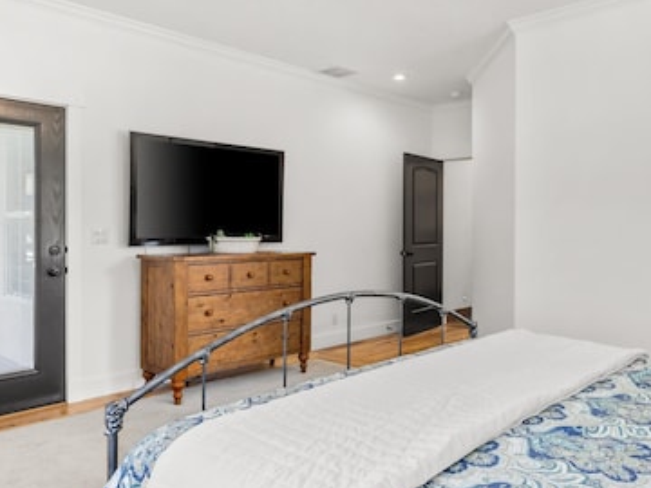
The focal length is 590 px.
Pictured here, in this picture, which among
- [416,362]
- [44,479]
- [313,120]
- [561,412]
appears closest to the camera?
[561,412]

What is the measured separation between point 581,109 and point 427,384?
9.08 feet

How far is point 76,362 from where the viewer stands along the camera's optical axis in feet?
13.7

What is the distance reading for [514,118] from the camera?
13.5 ft

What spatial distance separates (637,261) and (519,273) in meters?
0.82

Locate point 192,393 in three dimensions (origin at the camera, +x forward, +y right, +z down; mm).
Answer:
(4272, -905, 1036)

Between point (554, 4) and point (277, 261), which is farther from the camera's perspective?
point (277, 261)

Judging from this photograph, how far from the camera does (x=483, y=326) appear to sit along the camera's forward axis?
16.1 feet

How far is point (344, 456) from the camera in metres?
1.22

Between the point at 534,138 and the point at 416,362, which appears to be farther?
the point at 534,138

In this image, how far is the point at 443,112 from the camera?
6.63 meters

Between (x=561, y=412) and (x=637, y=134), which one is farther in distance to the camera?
(x=637, y=134)

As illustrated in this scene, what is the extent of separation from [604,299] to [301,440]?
116 inches

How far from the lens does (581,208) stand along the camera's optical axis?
147 inches

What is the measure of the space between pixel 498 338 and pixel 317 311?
130 inches

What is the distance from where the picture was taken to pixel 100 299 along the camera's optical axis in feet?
14.0

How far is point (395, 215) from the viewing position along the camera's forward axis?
20.6 feet

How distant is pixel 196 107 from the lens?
15.4 feet

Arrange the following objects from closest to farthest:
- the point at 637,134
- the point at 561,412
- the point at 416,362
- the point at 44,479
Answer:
the point at 561,412, the point at 416,362, the point at 44,479, the point at 637,134

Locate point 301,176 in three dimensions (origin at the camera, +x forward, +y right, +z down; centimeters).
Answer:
(541, -20, -62)

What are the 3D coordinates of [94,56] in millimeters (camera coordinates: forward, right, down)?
(4178, -1536, -1267)

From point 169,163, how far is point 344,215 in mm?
1920

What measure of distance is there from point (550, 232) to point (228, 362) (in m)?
2.42
